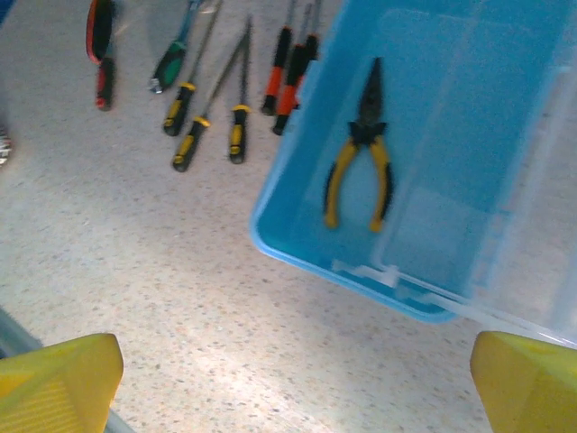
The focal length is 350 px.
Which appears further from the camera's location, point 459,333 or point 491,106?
point 491,106

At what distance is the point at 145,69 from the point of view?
0.42 meters

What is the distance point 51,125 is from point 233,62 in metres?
0.26

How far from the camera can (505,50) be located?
0.30 metres

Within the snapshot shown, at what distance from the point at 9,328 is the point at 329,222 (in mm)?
393

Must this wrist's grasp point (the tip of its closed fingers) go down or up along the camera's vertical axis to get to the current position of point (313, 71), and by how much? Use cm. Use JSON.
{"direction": "up", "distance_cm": 14.8}

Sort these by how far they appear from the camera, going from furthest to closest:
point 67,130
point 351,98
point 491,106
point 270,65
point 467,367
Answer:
1. point 67,130
2. point 270,65
3. point 351,98
4. point 491,106
5. point 467,367

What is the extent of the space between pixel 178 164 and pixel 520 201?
0.31 meters

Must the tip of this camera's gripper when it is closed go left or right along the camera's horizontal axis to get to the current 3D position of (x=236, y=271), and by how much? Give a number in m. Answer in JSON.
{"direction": "left", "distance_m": 0.052}

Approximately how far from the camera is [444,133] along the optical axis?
0.978ft

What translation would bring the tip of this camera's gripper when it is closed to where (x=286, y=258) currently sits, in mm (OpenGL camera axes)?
(-4, 8, -155)

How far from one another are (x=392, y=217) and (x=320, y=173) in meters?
0.07

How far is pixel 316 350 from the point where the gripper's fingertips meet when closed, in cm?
22.2

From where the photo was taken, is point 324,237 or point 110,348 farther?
point 324,237

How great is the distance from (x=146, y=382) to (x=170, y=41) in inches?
14.87

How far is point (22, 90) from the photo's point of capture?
48.1cm

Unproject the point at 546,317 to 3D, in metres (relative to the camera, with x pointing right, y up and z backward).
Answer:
(0.188, -0.071, -0.255)

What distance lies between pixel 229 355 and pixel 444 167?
251mm

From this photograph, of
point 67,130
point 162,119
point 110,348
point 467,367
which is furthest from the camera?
point 67,130

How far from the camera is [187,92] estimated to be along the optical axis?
0.38m

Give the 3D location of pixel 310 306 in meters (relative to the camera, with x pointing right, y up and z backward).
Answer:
(0.018, -0.075, -0.308)

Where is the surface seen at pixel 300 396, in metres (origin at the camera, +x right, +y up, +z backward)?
(0.009, -0.149, -0.296)

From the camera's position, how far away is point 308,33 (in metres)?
0.36

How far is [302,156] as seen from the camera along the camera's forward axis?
0.30 m

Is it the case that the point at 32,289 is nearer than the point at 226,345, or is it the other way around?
the point at 226,345

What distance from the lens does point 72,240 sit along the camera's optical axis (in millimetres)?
403

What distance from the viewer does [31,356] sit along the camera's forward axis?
77 millimetres
